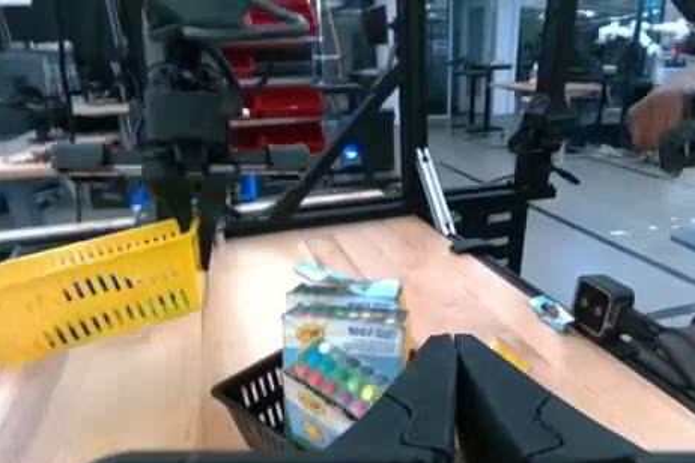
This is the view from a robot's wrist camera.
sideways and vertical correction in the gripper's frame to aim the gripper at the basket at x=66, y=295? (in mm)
258 left and 77 down
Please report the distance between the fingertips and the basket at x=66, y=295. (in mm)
350
